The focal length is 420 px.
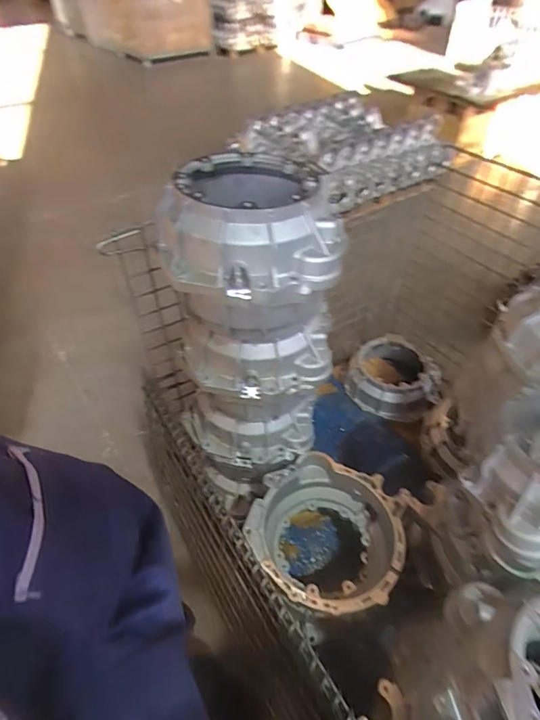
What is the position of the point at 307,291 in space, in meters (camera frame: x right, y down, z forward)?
(0.062, -0.112, 0.684)

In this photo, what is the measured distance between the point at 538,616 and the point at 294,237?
0.632 m

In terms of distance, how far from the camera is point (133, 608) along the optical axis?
236 mm

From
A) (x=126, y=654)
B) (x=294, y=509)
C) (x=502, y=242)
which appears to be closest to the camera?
(x=126, y=654)

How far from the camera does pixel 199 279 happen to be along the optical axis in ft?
2.196

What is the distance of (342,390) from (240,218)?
100.0cm

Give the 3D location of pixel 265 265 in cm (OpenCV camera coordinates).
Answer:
(-0.7, -14.6, 64.2)

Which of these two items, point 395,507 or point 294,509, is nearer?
point 395,507

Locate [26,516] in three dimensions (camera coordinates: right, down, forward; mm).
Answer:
(-97, 63, 166)

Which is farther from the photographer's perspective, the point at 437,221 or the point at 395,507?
the point at 437,221

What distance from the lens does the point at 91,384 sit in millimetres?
1815

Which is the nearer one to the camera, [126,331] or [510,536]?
[510,536]

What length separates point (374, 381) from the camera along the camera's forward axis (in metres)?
1.408

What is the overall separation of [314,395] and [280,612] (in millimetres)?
527

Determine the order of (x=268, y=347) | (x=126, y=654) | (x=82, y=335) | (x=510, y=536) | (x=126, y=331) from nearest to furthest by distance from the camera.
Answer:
(x=126, y=654) → (x=510, y=536) → (x=268, y=347) → (x=126, y=331) → (x=82, y=335)

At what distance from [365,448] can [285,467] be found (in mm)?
478

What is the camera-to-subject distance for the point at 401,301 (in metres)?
1.493

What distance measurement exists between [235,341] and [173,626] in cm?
57.1

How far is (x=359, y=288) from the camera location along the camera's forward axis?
4.596 ft

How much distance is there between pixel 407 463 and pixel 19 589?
4.134 ft

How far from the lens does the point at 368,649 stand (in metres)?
0.945

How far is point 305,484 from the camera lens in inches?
41.49

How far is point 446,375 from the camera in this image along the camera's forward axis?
159.3 cm
